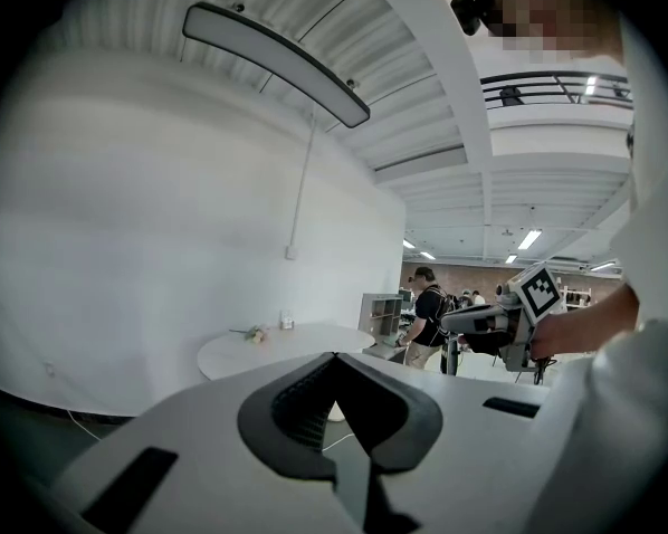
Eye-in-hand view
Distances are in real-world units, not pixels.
The Euclidean distance from pixel (385, 258) to pixel (349, 299) measures eighty-nine centimetres.
The depth of pixel (355, 152) is one hundred seventy-two centimetres.
distance from pixel (315, 425) to pixel (309, 301) is roughly one hundred thirty-nine centimetres
The range from the camera to pixel (247, 126) is ninety-three centimetres.
From where the picture was taken, pixel (385, 258) is about two hundred twenty-nine centimetres away.
Pixel (247, 126) and pixel (451, 326) are one hundred fifty-four centimetres apart.
